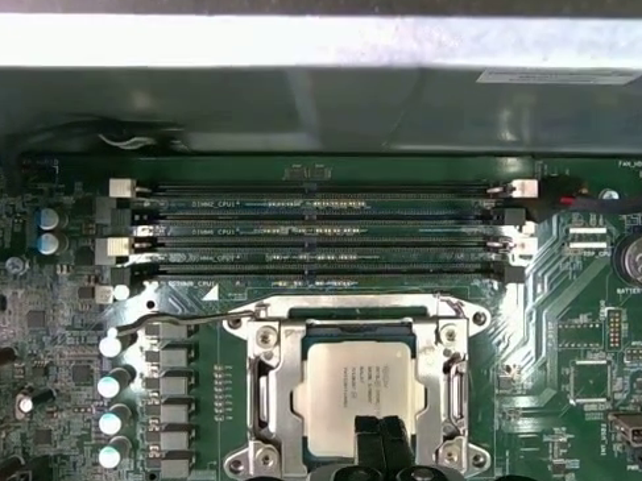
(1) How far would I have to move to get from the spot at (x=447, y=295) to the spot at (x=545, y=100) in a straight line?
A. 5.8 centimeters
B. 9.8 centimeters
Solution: B
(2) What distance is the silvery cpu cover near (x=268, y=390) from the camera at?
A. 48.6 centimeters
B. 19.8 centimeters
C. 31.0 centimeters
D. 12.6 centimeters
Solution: B
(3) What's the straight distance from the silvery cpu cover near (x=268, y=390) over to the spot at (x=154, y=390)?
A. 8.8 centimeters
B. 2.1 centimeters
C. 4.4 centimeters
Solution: C
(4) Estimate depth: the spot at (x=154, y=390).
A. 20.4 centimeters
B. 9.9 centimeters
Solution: A
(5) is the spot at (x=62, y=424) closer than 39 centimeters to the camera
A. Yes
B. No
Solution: A
